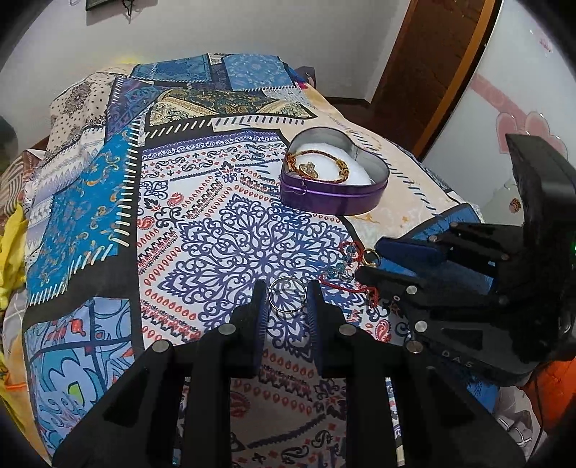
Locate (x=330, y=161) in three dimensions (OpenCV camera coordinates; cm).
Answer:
(4.0, -6.8, 20.5)

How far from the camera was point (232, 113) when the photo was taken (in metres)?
0.252

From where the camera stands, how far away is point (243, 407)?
8.1 cm

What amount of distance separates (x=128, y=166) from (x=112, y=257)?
11.6 centimetres

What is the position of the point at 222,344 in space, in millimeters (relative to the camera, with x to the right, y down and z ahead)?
(-23, 40, 69)

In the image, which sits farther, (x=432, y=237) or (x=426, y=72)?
(x=426, y=72)

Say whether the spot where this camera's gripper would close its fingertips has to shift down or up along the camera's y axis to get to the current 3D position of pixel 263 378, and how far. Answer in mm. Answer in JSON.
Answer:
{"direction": "down", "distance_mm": 42}

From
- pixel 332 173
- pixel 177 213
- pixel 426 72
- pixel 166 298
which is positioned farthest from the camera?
pixel 426 72

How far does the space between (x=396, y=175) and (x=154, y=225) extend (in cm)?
25.0

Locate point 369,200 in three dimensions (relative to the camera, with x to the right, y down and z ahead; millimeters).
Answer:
(71, -28, 184)

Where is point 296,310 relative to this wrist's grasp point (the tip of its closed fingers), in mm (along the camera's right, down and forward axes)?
(5, 16, 6)

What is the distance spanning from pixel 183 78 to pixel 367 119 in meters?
1.716

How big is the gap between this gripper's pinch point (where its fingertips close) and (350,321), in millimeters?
48

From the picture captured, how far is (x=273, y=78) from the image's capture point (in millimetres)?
556

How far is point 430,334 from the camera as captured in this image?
86mm

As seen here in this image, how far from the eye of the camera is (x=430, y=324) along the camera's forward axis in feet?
0.300

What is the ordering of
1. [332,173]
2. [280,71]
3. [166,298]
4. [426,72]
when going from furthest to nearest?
[426,72], [280,71], [332,173], [166,298]

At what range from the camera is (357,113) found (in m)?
1.775

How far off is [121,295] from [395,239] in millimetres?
199

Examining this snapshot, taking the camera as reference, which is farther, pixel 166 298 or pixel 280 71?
pixel 280 71

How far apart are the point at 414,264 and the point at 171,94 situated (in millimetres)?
362

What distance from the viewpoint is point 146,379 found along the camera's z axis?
0.048 m

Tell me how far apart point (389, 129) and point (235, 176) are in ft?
6.571

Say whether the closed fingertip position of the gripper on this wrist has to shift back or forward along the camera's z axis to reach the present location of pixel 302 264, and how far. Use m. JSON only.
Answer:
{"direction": "forward", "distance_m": 0.028}

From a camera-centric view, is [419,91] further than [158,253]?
Yes

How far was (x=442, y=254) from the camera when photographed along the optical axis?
0.431 feet

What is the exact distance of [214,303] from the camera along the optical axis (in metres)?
0.126
